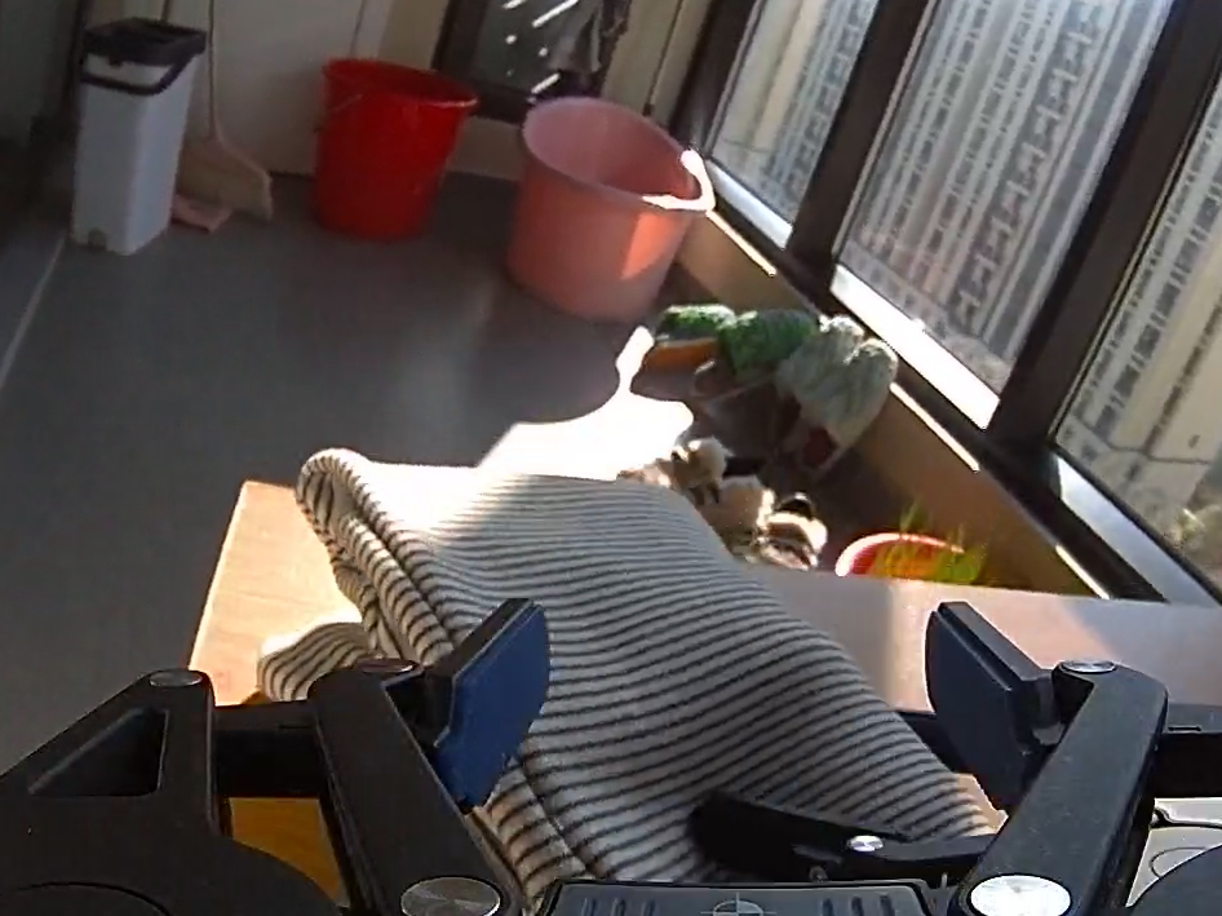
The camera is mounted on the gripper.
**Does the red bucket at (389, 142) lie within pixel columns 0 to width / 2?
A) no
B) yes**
B

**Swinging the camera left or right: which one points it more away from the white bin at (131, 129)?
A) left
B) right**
B

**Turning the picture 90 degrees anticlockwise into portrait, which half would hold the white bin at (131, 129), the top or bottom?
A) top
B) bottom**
B

